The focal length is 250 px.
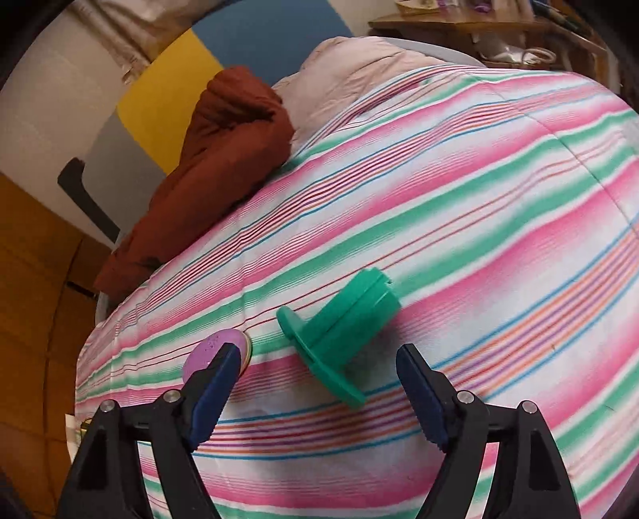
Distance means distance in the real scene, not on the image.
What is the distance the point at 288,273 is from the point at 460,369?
0.447 feet

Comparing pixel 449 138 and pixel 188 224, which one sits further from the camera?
pixel 188 224

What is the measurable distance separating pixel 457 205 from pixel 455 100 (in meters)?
0.152

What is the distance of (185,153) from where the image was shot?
1.281ft

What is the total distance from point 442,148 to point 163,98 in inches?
30.59

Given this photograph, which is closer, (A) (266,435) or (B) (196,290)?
(A) (266,435)

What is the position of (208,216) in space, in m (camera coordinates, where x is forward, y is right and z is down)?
(0.258, -0.127, -0.072)

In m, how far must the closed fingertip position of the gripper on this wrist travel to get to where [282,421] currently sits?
0.062

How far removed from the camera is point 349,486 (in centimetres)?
10.2

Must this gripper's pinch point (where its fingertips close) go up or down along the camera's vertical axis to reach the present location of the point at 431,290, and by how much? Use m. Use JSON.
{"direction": "up", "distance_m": 0.030}

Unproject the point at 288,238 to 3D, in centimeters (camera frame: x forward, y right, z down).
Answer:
(20.3, -2.5, -3.4)

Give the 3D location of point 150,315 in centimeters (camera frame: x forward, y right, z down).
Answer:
(27.4, -22.6, 5.0)

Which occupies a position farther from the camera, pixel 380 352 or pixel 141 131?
pixel 141 131

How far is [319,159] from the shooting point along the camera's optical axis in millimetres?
230

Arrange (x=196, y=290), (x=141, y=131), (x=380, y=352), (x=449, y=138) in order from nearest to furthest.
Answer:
(x=380, y=352)
(x=449, y=138)
(x=196, y=290)
(x=141, y=131)

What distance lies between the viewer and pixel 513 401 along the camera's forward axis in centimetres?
8.3

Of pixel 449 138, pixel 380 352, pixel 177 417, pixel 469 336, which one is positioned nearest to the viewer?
pixel 177 417

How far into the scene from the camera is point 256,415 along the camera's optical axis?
150 millimetres

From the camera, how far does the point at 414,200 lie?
0.525ft

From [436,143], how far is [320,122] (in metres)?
0.205

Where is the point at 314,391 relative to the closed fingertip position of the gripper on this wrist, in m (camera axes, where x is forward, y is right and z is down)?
(0.011, -0.003, 0.032)

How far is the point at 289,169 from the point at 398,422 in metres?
0.248

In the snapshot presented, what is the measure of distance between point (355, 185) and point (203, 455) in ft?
0.866

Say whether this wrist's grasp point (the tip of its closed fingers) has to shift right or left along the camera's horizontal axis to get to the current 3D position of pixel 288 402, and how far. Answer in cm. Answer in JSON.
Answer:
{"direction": "left", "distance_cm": 2.1}

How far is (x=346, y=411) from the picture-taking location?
12.6cm

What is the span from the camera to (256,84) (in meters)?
0.234

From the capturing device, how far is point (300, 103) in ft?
1.185
